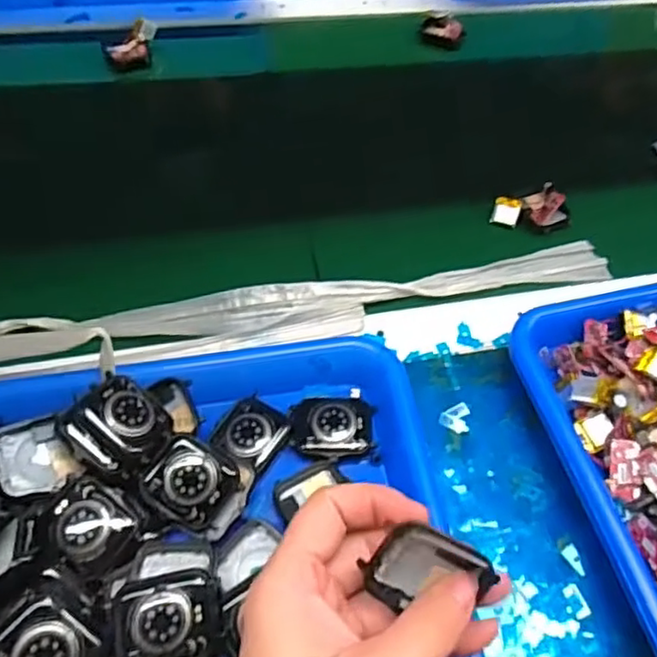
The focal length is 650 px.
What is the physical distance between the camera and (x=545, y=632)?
318 mm

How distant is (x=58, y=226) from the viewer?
105.0cm

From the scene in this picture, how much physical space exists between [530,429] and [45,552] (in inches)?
10.28

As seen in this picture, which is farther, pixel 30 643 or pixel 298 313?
pixel 298 313

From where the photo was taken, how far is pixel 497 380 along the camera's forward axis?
1.316 ft

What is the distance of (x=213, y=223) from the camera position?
1.20m

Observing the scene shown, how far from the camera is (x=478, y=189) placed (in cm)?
132.0

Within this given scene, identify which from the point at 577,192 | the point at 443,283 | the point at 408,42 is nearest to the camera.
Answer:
the point at 443,283

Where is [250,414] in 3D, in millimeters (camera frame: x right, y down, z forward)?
(-43, 47, 369)

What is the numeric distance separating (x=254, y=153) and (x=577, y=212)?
0.72 metres

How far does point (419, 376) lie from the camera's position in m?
0.40

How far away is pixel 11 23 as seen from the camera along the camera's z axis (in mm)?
618

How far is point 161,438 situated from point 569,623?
223 millimetres

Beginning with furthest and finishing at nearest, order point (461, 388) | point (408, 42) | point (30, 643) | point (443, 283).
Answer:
point (408, 42), point (443, 283), point (461, 388), point (30, 643)

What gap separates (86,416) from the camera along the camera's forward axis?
1.101ft

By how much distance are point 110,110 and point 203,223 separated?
0.833ft

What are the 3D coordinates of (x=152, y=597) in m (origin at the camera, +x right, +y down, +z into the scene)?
(-0.076, 0.116, 0.298)

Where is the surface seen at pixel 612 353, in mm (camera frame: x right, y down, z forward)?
(168, 15, 371)

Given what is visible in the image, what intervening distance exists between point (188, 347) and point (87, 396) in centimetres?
7.6

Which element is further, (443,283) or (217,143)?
(217,143)

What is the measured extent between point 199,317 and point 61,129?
73.2 cm

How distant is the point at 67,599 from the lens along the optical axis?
303mm
